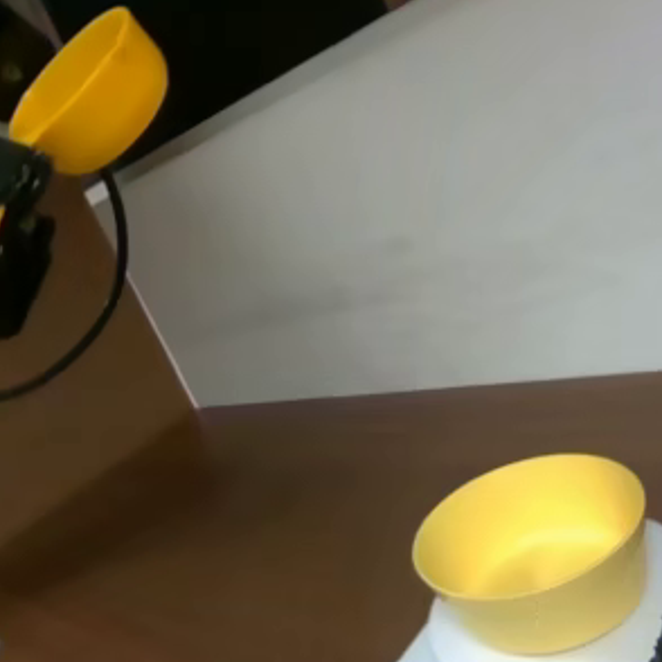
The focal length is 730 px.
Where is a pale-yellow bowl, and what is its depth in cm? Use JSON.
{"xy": [530, 539], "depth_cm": 41.2}
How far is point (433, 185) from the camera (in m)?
0.721
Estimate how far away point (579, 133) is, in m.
0.609
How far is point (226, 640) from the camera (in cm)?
52.8
